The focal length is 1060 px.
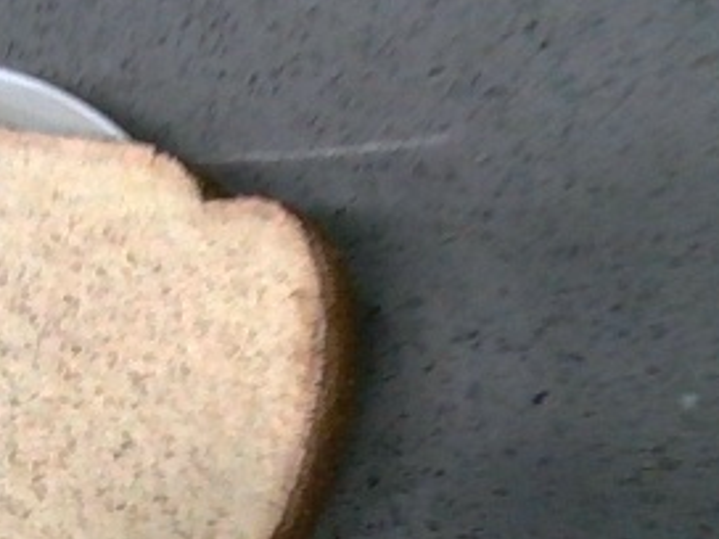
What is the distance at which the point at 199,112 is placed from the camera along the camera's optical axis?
24.9 cm

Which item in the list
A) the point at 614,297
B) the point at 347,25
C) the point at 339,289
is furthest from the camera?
the point at 347,25

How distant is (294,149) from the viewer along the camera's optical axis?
240 mm

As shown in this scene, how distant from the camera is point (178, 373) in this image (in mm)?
194

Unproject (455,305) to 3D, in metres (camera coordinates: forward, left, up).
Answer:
(0.221, -0.020, -0.008)

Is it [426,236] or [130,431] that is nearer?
[130,431]

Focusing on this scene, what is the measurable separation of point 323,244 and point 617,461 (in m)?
0.071

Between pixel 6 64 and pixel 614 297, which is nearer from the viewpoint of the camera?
pixel 614 297

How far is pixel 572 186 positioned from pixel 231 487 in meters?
0.096

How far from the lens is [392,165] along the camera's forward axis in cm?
23.4

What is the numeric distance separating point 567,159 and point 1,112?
0.125 meters

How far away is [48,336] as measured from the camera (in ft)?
0.680

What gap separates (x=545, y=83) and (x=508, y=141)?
0.015m

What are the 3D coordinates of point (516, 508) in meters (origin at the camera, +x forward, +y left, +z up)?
(0.205, -0.031, -0.047)

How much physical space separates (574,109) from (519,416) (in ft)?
0.220

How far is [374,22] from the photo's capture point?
246 mm

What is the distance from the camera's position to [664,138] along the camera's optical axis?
22.2cm

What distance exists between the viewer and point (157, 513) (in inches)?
7.38

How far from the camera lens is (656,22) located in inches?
9.07

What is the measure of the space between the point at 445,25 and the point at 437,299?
0.210 feet

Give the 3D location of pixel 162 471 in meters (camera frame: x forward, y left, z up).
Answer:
(0.190, 0.036, -0.037)

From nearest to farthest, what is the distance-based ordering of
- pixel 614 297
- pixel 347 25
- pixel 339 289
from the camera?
pixel 339 289
pixel 614 297
pixel 347 25

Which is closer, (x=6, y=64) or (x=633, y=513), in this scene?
(x=633, y=513)
